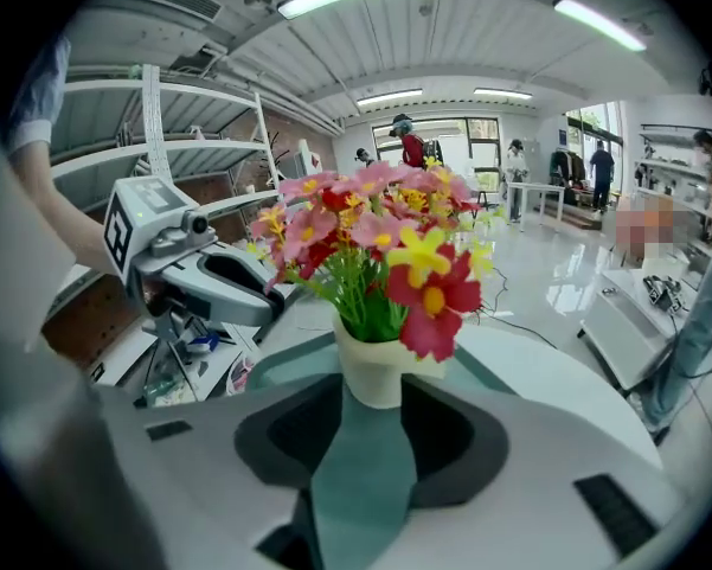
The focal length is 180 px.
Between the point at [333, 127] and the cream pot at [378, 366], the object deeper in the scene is the point at [333, 127].
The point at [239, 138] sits 1.65m from the camera.
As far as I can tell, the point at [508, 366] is 0.14m from the camera.
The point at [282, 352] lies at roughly 0.22m from the camera.
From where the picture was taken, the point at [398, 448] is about 0.12m away.
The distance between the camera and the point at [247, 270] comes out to 0.16m.
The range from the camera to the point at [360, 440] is 0.13m.
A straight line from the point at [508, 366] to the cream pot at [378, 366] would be 0.14m long.
